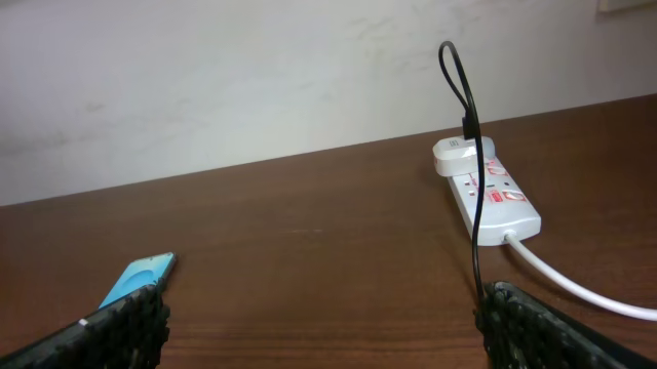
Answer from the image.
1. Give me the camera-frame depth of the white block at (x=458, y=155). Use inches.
15.7 in, roughly.
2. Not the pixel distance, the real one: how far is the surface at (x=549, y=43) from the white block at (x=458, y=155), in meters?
Best guess: 0.286 m.
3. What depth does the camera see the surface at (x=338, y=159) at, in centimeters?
Close to 58.9 cm.
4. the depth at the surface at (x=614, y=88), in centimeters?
Looks like 53.3 cm.
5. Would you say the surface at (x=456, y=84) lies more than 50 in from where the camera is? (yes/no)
no
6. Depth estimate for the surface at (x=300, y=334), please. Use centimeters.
Roughly 29.2 cm from the viewpoint.
